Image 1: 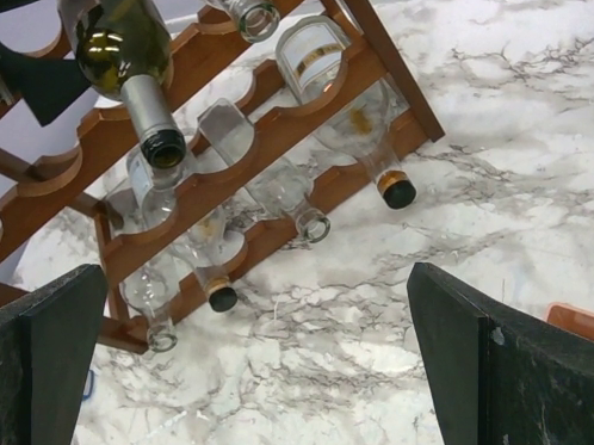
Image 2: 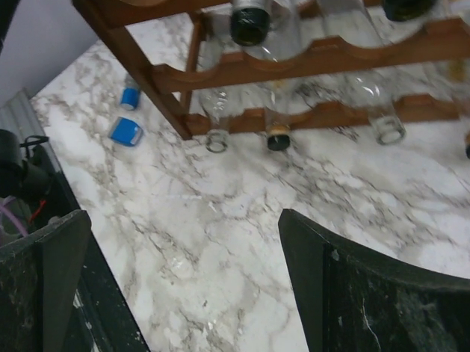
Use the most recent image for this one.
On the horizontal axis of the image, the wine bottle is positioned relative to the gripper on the right.
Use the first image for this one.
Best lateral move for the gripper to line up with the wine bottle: left.
